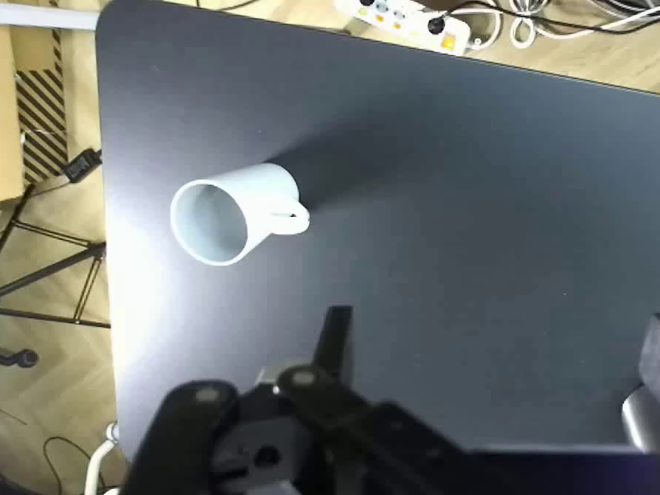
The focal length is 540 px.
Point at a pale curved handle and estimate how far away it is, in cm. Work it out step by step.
Position in the image: (290, 222)
Endpoints: (289, 198), (289, 234)
Apparent size = 234 - 198 = 36 px
Real size ≈ 3.8 cm
Distance from the camera = focal length × real size / apparent size = 540 × 3.8 / 36 = 57.0 cm
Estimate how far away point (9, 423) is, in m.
2.203
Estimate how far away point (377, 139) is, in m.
0.569
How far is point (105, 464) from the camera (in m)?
2.178
